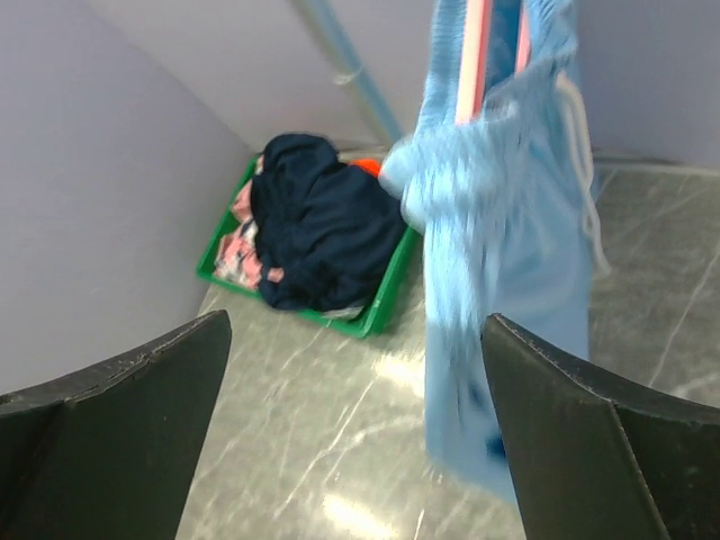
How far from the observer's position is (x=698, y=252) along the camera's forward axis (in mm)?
508

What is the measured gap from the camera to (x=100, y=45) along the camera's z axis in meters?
0.644

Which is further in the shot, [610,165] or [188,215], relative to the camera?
[188,215]

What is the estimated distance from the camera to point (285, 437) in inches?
25.55

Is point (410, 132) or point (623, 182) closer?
point (623, 182)

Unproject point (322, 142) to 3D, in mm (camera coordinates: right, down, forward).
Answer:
(-71, -194, 682)

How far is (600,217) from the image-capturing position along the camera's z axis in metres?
0.570

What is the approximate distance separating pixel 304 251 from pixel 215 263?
9.45 inches

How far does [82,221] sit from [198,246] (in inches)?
8.38

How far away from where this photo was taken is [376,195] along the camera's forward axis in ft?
2.012

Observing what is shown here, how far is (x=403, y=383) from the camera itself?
1.976 ft

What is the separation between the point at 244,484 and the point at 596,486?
679 millimetres

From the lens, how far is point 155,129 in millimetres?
734

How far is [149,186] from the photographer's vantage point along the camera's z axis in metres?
0.742

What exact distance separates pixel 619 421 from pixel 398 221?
0.551 metres

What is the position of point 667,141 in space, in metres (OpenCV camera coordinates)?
(0.365, -0.155, 0.534)

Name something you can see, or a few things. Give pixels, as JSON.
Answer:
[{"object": "shorts", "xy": [512, 225]}, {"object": "hanger", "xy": [477, 57]}]

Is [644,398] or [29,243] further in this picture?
[29,243]
